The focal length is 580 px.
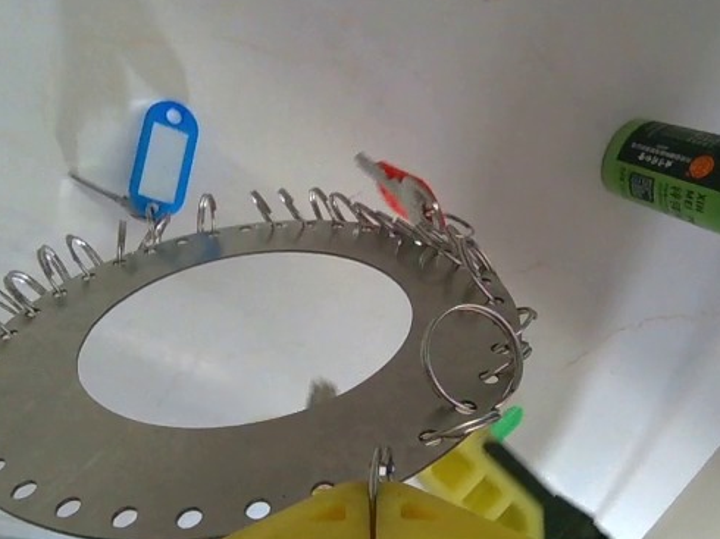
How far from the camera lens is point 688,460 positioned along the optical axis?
0.591 metres

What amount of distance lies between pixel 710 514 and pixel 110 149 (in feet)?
2.418

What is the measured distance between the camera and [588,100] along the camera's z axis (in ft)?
1.098

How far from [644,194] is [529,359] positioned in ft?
0.446

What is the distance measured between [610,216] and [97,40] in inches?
12.45

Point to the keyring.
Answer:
[38,384]

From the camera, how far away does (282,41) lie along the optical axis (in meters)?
0.248

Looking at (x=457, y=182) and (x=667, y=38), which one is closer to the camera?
(x=457, y=182)

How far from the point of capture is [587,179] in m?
0.360

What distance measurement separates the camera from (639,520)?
0.600 m

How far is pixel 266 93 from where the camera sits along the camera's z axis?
0.833ft

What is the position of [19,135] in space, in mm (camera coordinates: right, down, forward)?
(-129, -50, 219)

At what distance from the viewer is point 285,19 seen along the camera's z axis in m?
0.245

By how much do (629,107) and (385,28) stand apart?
0.573 feet

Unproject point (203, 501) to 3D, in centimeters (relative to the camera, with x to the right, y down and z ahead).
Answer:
(-2.7, 4.0, 9.8)

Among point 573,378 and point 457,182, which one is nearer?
point 457,182

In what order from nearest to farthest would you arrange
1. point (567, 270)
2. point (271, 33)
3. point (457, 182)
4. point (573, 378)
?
point (271, 33) → point (457, 182) → point (567, 270) → point (573, 378)

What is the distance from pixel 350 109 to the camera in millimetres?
273
